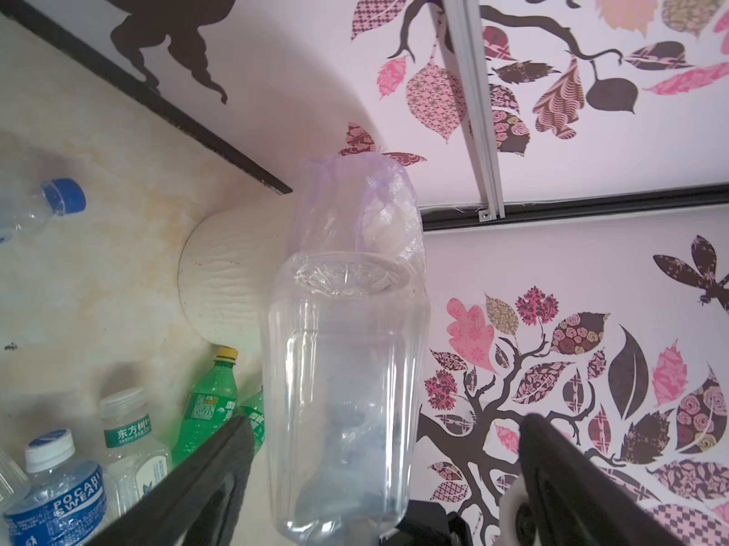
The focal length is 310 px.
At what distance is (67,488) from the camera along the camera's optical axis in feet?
1.00

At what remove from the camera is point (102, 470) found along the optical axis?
1.146ft

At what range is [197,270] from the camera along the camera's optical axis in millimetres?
432

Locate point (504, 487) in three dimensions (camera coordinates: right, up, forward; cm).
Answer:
(29.5, -41.9, 63.9)

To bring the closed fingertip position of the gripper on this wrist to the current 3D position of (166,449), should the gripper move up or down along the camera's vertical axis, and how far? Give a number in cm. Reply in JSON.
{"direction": "down", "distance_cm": 14.8}

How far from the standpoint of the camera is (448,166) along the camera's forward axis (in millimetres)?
611

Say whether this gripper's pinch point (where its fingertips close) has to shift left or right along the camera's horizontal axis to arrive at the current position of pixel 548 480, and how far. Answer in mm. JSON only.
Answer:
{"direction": "right", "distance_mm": 43}

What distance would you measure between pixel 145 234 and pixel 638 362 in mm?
868

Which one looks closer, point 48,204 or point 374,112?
point 48,204

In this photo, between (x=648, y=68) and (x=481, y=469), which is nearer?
(x=648, y=68)

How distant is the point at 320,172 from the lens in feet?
1.06

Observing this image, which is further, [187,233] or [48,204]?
[187,233]

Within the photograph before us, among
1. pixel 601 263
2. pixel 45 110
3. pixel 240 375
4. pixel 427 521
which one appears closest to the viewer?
pixel 427 521

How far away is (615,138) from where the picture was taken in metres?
0.46

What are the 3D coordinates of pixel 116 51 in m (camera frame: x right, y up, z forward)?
(-0.308, 0.258, 0.389)

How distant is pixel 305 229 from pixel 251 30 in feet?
0.82

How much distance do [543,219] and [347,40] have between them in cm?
57.1

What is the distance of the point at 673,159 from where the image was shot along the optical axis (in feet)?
1.63

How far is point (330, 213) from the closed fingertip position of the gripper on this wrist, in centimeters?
24.0

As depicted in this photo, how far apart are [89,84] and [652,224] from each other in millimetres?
968

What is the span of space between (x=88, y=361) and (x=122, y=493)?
0.445 feet

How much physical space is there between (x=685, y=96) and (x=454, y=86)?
30.8 centimetres

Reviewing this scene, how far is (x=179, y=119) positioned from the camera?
18.67 inches

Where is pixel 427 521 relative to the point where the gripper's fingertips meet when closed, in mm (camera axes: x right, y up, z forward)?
(33, -94, 92)

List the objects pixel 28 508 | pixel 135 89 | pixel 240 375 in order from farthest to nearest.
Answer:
pixel 240 375 > pixel 135 89 > pixel 28 508

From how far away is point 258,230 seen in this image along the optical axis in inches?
15.26

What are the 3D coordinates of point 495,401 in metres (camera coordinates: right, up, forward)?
(0.295, -0.267, 0.675)
